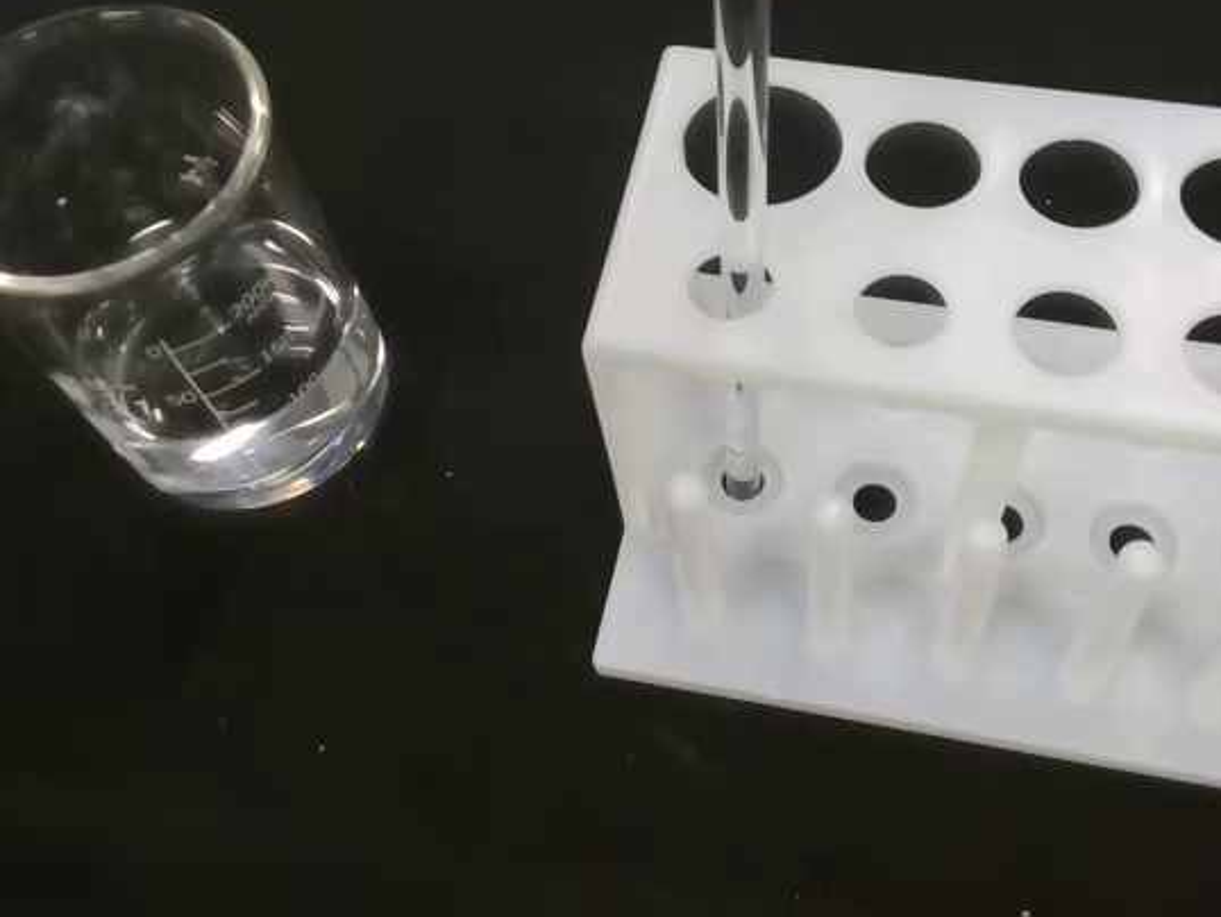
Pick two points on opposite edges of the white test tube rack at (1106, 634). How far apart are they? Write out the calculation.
Real size ~ 13.2 cm
Edges: (999, 745), (1073, 93)
Size in the image = sqrt((1073 - 999)**2 + (745 - 93)**2) = 656 px
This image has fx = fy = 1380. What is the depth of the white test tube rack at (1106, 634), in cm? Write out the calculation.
Depth = focal length * real size / size in the image = 1380 * 13.2 / 656 = 27.8 cm
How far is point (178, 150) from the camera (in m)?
0.297
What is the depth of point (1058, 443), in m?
0.319
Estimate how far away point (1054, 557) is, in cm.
30.5
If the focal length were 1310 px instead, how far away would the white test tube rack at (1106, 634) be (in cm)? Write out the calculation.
Depth = focal length * real size / size in the image = 1310 * 13.2 / 656 = 26.4 cm
